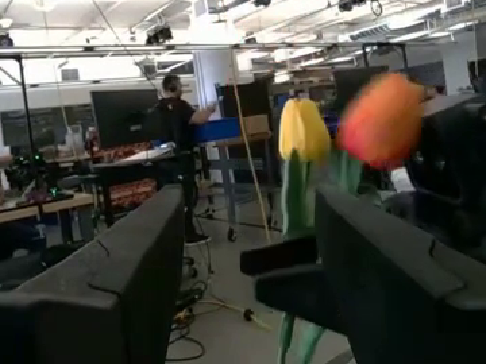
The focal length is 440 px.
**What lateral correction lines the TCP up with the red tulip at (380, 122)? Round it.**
0.06 m right

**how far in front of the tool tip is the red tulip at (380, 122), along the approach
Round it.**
Around 0.09 m

